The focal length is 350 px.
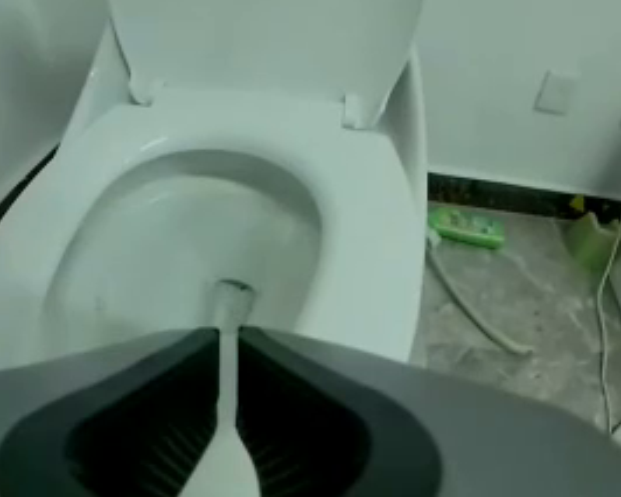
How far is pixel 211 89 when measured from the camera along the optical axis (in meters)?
0.38

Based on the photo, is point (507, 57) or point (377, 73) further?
point (507, 57)

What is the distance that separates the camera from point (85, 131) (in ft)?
1.11

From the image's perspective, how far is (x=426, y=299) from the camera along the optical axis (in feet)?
2.51

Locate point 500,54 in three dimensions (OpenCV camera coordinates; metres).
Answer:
(0.408, -0.367, 0.628)

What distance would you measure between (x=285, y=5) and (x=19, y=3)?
81.6 centimetres

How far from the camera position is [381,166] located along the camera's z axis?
13.25 inches

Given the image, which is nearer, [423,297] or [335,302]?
[335,302]

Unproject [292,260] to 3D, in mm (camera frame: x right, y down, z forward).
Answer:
(-21, 15, 444)

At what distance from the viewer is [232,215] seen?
1.487ft

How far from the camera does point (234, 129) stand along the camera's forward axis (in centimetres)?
35.1

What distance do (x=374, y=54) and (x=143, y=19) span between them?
10.97 inches

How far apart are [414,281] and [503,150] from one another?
0.71 metres

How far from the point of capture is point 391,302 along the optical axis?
260 millimetres

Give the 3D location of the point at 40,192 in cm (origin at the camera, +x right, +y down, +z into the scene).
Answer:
(-26.3, -4.3, 28.1)

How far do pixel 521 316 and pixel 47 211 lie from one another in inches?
34.51

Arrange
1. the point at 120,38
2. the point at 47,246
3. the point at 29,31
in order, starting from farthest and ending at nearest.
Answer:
the point at 29,31 > the point at 120,38 > the point at 47,246

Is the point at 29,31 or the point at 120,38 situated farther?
the point at 29,31

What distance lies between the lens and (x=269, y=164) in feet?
1.18

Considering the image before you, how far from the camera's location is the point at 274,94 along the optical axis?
381mm

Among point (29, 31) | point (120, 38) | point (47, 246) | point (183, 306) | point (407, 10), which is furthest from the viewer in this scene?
point (29, 31)

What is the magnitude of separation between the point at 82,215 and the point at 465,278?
0.77 meters

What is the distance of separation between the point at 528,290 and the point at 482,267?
0.403 ft
